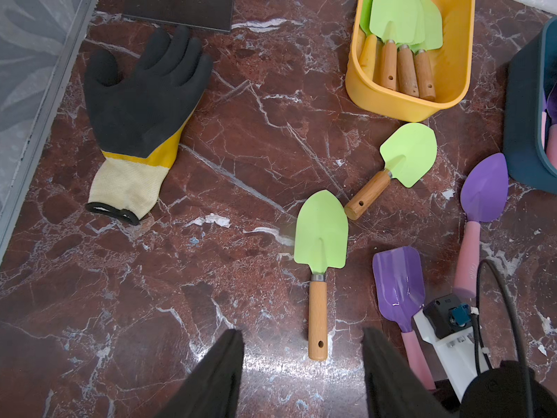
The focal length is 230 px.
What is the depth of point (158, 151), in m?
0.28
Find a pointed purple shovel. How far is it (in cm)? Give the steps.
Pixel: (487, 182)
Edges: (466, 297), (490, 155)
Apparent span = sqrt((490 - 466)^2 + (297 - 155)^2) = 144 px
True span: about 20.6 cm
Depth = focal length * true span / apparent span = 230 * 20.6 / 144 = 32.9 cm
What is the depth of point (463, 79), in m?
0.31
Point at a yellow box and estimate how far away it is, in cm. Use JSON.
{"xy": [373, 98], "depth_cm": 31.0}
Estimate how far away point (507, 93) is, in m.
0.39
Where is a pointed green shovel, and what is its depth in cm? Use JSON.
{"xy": [320, 246], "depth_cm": 31.3}
